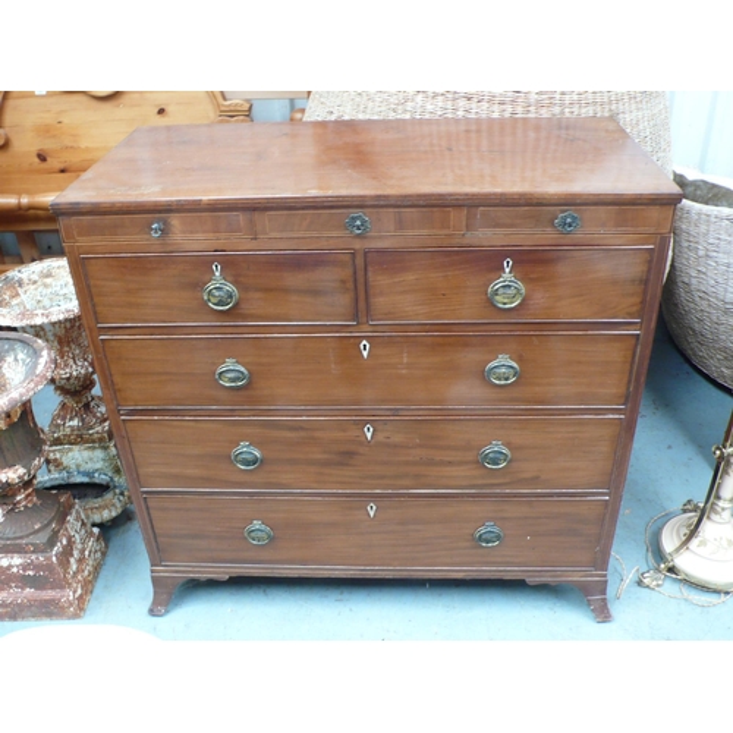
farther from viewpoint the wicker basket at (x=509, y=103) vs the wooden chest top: wicker basket
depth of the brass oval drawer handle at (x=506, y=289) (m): 1.9
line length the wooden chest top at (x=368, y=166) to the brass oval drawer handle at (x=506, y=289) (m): 0.3
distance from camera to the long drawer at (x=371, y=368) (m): 2.0
